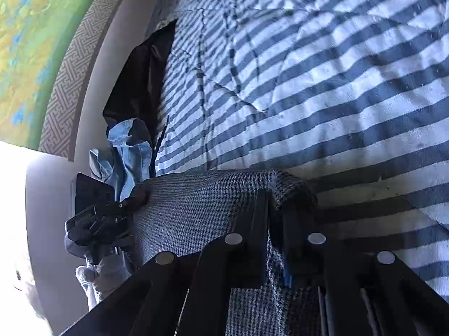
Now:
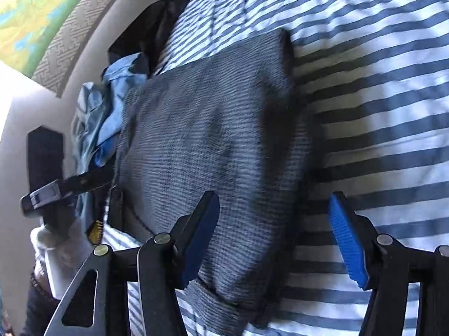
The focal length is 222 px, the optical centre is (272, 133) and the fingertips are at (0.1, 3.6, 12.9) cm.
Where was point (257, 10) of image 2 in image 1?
[249, 72]
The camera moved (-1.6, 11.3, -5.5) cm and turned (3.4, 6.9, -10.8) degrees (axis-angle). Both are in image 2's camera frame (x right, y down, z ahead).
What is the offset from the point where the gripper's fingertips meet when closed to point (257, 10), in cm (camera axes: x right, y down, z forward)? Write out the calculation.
Same point in image 1: (249, 72)
Lens distortion: too large to triangulate
Estimated depth ≈ 26.3 cm
Right of the camera ≈ -2.1 cm
Down from the camera ≈ -16.5 cm
From the fingertips = (right, down, depth) − fingertips = (-2.1, -16.5, 26.3) − (0.1, 3.6, 12.9) = (-2.2, -20.1, 13.4) cm
Between the fingers? no
